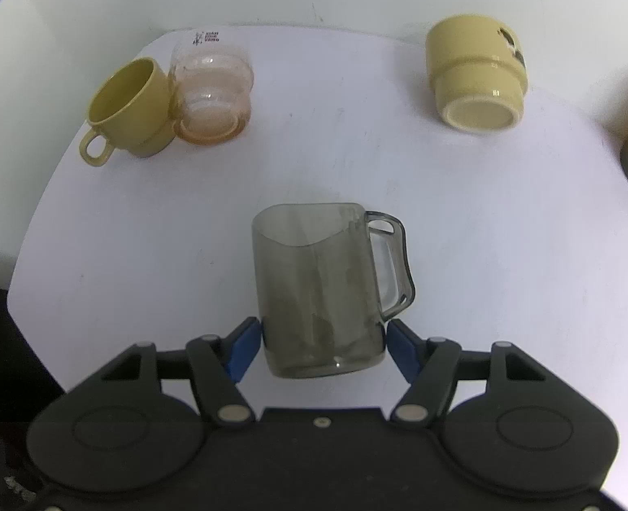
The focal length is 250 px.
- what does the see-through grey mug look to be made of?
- clear plastic or glass
- Roughly how far is the pale yellow cup at pixel (476, 76) from the point at (257, 126) in the actual scene, in inches? Return JSON.
- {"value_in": 7.3}
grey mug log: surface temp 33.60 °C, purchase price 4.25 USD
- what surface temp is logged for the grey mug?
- The logged surface temp is 33.60 °C.
- What distance is the white table at pixel (153, 233) from the camera at, in inches? Return JSON.
- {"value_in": 7.2}
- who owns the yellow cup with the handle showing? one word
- Unknown
- Estimate how far from the lens the point at (290, 395) is. (in inches) Return JSON.
- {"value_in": 5.7}
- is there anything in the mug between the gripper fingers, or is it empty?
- It looks empty.
